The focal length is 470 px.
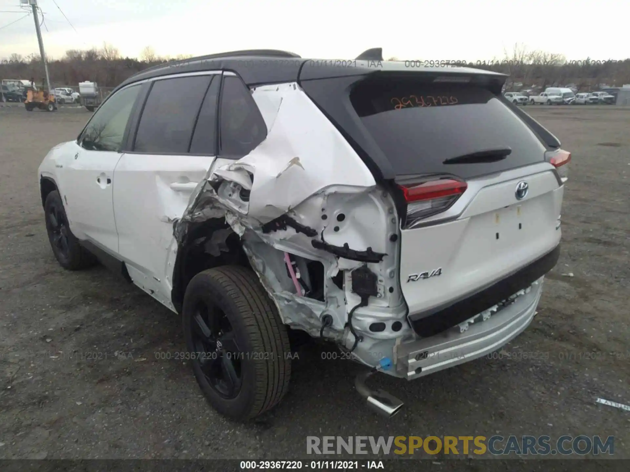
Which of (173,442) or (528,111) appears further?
(528,111)

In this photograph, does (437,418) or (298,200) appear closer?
(298,200)

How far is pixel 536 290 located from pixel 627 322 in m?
1.50

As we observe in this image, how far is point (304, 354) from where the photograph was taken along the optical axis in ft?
10.8

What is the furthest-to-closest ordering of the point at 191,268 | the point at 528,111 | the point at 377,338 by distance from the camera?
the point at 528,111 > the point at 191,268 > the point at 377,338

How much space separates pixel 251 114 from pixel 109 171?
1.54 meters

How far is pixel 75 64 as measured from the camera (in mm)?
71000

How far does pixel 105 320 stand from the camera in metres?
3.82

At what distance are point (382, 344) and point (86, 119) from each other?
98.2 ft

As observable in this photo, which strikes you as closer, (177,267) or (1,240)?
(177,267)

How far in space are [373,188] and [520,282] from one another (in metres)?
1.08

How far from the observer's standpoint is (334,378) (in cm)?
303

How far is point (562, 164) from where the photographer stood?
271 centimetres

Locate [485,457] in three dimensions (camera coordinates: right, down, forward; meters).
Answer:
(0.88, 1.15, 2.41)

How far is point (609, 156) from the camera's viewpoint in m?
11.7

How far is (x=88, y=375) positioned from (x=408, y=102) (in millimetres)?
2649

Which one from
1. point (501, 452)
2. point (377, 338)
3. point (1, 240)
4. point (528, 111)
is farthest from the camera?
point (528, 111)

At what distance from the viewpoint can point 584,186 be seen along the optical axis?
826 cm

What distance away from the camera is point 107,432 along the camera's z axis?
2.58 meters

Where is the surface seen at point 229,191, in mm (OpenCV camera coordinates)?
(-438, -230, 2393)

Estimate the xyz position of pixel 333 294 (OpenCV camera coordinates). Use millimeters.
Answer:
(83, 268, 2113)

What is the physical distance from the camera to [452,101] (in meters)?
2.51

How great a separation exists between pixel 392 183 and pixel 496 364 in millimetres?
1884
